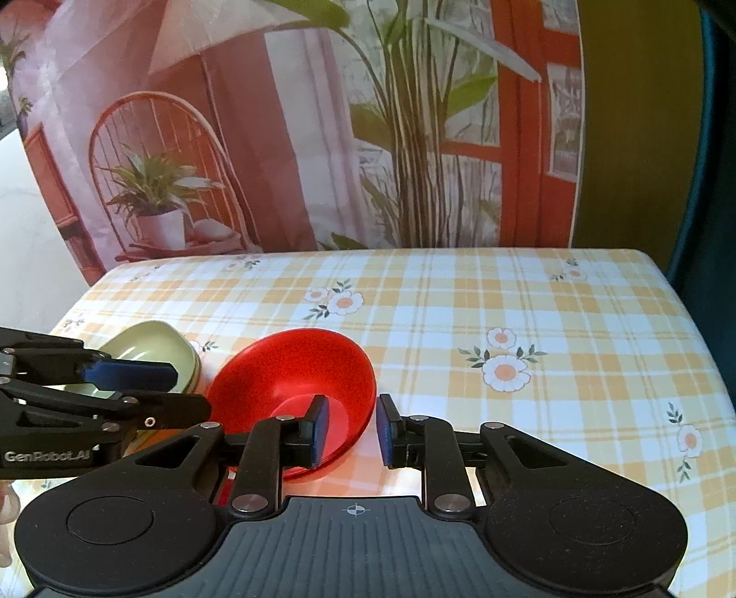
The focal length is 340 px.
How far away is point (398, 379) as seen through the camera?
0.278 meters

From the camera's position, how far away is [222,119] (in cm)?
43.2

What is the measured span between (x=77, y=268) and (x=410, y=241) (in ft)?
3.565

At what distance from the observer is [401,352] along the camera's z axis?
0.300 m

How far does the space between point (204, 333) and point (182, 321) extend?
2.09 inches

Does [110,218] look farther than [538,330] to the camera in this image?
Yes

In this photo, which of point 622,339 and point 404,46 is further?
point 404,46

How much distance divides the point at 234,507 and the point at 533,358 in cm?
27.4

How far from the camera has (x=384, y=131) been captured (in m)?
0.400

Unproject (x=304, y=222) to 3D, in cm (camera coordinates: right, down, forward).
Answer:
(-8.3, -15.9, 53.8)

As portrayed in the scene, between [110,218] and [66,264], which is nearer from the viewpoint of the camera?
[110,218]

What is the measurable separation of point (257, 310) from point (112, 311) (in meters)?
0.285

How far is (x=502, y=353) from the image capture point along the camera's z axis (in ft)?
0.909

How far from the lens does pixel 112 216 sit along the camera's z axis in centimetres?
63.4

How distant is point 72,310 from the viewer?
0.497m

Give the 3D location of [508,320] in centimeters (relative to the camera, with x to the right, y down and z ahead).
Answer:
(14.6, 0.0, 30.5)

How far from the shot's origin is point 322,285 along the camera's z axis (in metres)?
0.400

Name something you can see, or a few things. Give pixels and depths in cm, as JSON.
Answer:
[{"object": "green bowl", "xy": [152, 349], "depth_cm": 32.7}, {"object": "table", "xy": [506, 313], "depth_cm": 31.2}, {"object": "red bowl", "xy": [295, 386], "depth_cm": 24.1}]
